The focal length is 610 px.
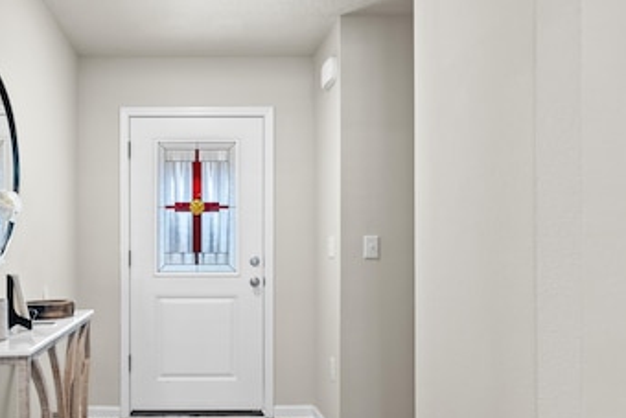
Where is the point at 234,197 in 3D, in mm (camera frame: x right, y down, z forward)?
(-533, -73, 4085)

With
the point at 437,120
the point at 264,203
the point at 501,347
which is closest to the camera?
the point at 501,347

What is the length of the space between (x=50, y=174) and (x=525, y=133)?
2.47m

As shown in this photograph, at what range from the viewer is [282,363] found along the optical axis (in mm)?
4067

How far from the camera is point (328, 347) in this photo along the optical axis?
3728mm

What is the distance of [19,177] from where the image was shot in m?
2.46

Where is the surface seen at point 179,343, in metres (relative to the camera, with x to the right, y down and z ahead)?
(-0.89, 0.90, 3.98)

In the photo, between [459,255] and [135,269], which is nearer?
[459,255]

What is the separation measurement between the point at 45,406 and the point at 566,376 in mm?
1592

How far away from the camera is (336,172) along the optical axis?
11.8 ft

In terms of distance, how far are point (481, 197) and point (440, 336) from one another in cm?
51

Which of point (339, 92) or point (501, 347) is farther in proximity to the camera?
point (339, 92)

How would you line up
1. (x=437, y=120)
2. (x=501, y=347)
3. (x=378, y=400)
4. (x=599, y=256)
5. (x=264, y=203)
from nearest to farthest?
1. (x=599, y=256)
2. (x=501, y=347)
3. (x=437, y=120)
4. (x=378, y=400)
5. (x=264, y=203)

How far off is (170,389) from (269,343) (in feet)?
2.39

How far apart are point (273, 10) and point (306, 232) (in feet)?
4.82

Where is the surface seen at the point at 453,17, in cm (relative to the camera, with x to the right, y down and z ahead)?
(40, -57, 196)

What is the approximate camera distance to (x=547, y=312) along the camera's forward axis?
136cm

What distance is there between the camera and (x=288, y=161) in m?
4.14

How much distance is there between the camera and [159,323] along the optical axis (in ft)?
13.0

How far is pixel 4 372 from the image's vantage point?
227 cm

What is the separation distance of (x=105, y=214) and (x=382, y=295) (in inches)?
72.3

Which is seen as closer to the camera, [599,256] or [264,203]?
[599,256]

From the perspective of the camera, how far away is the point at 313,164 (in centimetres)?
416
